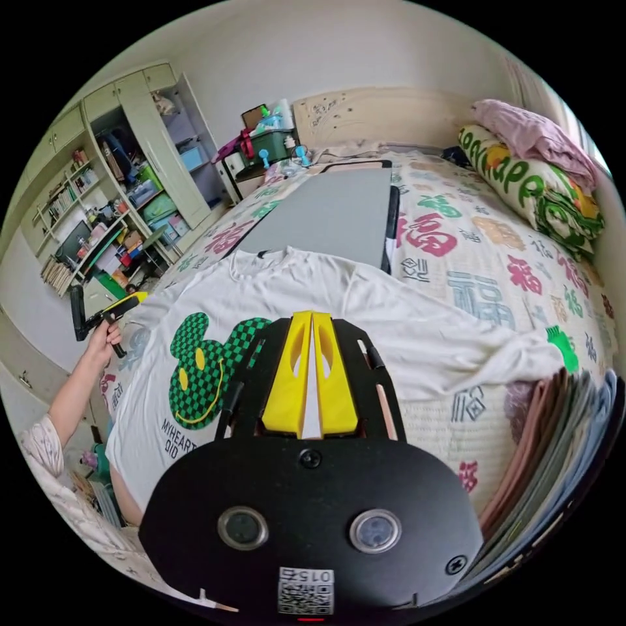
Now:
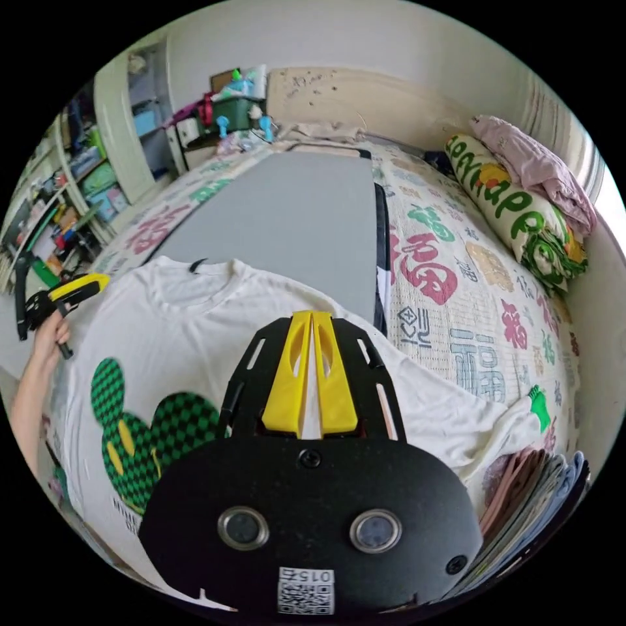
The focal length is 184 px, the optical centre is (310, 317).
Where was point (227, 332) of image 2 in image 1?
[286, 280]
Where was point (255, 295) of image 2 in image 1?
[303, 261]
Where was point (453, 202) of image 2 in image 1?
[466, 189]
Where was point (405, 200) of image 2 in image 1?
[417, 194]
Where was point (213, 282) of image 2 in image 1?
[274, 261]
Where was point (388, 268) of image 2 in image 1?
[395, 237]
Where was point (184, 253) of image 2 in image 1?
[255, 247]
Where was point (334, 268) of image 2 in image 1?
[354, 242]
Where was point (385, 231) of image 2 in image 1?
[395, 216]
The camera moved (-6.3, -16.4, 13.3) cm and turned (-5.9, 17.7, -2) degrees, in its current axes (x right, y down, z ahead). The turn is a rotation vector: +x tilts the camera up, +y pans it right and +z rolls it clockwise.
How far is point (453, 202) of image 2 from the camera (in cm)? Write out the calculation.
In image 1: (466, 189)
Lens distortion: too large to triangulate
Depth by eye ≈ 63.2 cm
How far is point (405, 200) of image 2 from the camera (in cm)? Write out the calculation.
In image 1: (417, 194)
Lens distortion: too large to triangulate
Depth by eye ≈ 53.8 cm
